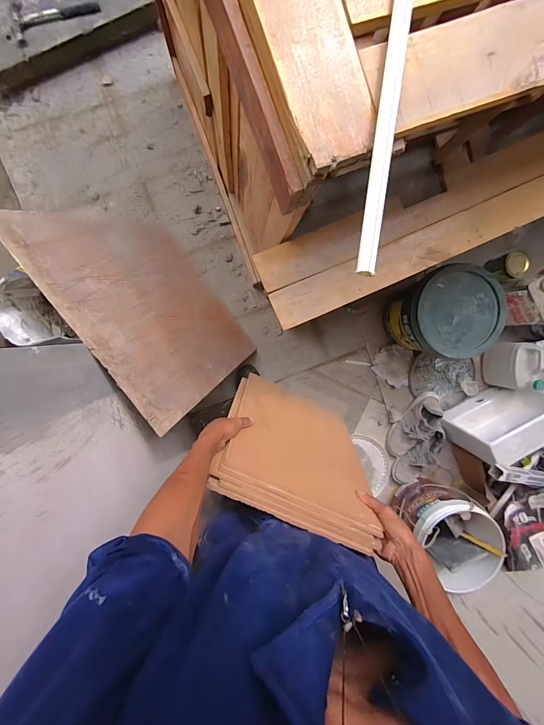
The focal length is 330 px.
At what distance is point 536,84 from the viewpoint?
1.326 feet

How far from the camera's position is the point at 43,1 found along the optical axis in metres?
1.063

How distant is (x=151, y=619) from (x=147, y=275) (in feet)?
3.145

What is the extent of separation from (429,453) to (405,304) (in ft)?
2.038

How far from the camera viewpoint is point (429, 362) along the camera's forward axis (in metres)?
1.384

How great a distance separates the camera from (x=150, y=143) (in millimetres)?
1230

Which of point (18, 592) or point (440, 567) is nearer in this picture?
point (18, 592)

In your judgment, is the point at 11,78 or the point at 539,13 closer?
the point at 539,13

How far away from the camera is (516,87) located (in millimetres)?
398

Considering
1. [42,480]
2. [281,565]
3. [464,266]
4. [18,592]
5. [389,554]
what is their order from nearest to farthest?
[281,565] → [18,592] → [42,480] → [389,554] → [464,266]

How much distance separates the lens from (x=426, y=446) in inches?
52.38

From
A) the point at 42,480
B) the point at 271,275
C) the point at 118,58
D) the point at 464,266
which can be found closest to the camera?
the point at 42,480

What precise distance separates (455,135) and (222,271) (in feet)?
3.307

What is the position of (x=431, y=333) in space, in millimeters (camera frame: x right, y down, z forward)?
(509, -94, 1058)

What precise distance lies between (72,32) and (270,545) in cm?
159.5

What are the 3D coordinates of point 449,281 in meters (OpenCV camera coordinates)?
(0.564, -0.257, 1.052)

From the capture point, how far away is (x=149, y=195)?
4.112 ft

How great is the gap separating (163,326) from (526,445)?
1258 mm

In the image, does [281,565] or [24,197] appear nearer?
[281,565]

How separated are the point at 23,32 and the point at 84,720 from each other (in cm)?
168.3

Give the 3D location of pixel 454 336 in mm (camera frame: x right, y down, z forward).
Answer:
(591, -84, 1068)

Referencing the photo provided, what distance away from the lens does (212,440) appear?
0.531 m

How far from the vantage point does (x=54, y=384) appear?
1.835ft
